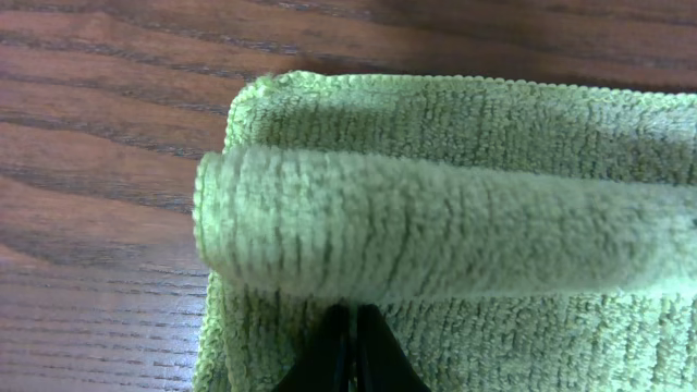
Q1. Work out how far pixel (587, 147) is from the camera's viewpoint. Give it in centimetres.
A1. 9.0

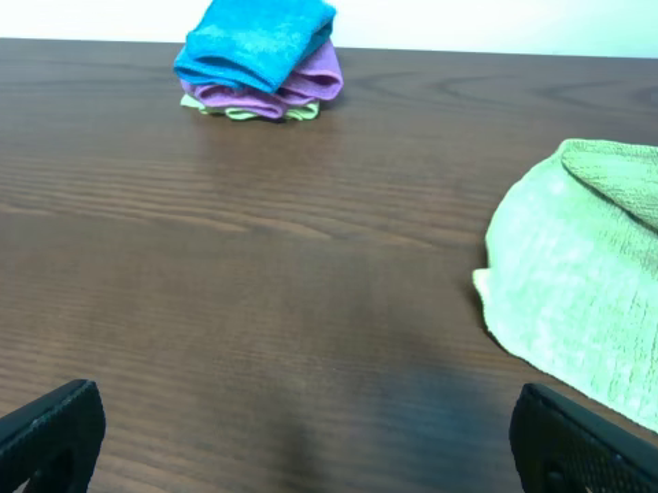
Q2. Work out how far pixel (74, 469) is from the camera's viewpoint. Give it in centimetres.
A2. 8.3

